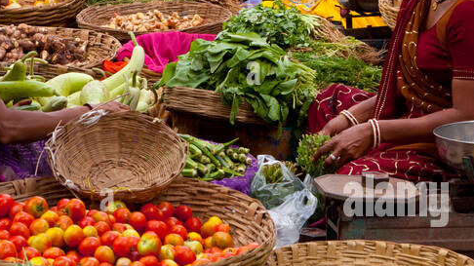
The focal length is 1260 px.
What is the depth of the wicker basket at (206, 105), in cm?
464.8
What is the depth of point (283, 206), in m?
4.17
